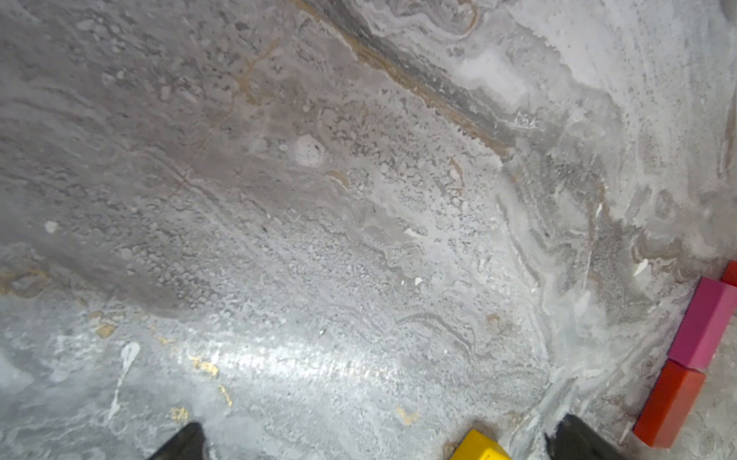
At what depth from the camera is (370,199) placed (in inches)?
5.43

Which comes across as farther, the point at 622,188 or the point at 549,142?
the point at 622,188

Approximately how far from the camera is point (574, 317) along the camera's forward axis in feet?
0.67

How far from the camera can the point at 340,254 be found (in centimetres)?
13.9

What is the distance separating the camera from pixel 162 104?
107mm

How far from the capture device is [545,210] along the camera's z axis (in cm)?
17.3

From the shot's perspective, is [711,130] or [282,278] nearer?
[282,278]

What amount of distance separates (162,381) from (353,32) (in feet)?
0.42

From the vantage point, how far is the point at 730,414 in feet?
1.10

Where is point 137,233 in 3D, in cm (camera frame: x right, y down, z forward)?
(-7.0, 0.1, 11.3)

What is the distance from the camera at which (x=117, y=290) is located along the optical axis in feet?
0.38

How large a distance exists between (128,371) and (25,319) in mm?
31

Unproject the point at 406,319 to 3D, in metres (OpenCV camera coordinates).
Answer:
(0.017, 0.038, 0.160)

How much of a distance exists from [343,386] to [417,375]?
0.121 feet

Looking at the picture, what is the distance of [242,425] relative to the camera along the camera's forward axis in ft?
0.47

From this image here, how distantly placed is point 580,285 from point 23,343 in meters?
0.24

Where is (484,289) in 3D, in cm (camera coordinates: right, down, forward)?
(5.6, 2.7, 17.2)

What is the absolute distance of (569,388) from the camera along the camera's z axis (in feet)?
0.72

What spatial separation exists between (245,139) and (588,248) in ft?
0.59

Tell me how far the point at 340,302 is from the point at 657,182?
0.630ft

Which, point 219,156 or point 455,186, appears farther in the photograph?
point 455,186

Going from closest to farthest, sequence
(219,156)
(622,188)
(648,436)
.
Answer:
(219,156)
(622,188)
(648,436)

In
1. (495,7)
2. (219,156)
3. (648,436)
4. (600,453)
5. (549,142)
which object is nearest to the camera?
(600,453)
